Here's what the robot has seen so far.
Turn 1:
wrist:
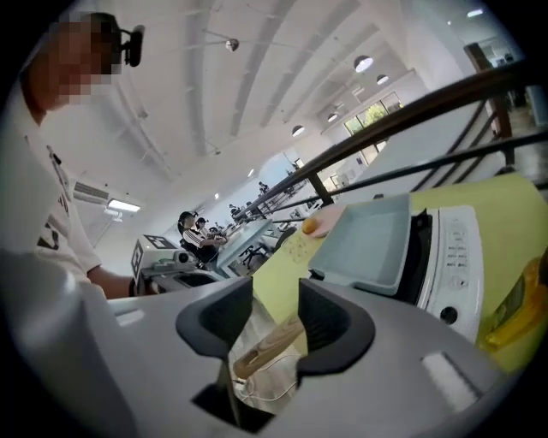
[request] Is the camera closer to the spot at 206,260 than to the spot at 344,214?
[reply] nope
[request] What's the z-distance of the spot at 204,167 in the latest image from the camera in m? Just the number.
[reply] 4.08
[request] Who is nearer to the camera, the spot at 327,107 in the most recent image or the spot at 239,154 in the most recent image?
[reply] spot at 239,154 in the most recent image
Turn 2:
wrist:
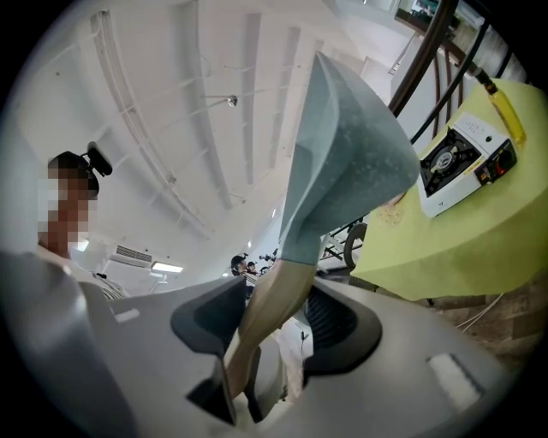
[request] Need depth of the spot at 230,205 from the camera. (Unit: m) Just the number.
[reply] 4.74
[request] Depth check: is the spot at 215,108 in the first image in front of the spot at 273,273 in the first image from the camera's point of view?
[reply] nope
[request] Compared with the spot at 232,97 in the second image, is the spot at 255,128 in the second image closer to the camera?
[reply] nope
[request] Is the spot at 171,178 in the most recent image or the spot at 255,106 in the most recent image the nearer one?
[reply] spot at 171,178 in the most recent image
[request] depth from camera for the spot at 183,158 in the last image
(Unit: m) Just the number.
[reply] 2.19
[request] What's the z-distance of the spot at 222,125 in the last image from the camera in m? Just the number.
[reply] 2.63
